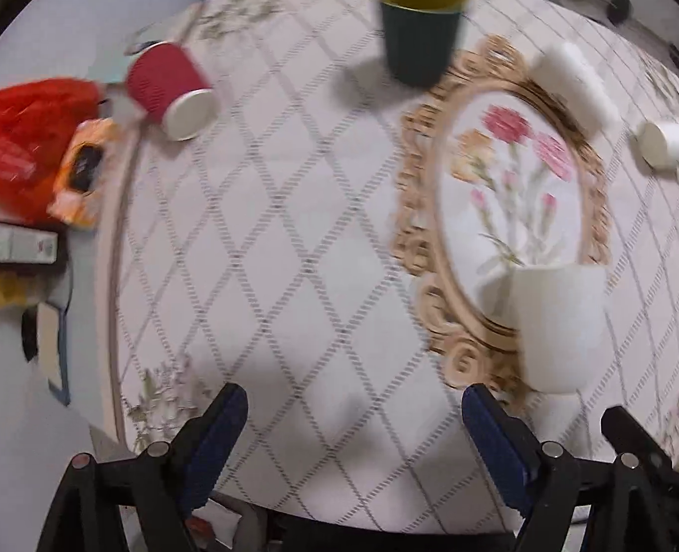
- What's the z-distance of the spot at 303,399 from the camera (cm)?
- That's 24.0 centimetres.
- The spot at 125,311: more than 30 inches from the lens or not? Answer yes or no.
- no
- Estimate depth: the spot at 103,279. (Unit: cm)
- That's 29.1 centimetres.
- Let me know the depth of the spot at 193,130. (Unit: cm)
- Close to 26.7 centimetres.
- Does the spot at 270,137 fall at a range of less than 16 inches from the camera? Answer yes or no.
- yes
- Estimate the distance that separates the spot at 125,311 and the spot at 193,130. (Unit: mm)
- Just about 210 millimetres.
